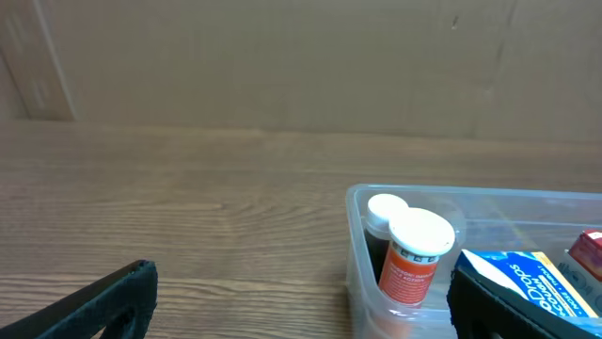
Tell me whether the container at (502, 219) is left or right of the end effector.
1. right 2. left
1
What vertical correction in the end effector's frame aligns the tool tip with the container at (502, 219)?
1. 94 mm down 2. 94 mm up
1
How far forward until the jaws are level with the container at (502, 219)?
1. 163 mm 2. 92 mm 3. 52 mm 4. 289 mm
1
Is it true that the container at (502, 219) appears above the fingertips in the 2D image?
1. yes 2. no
1
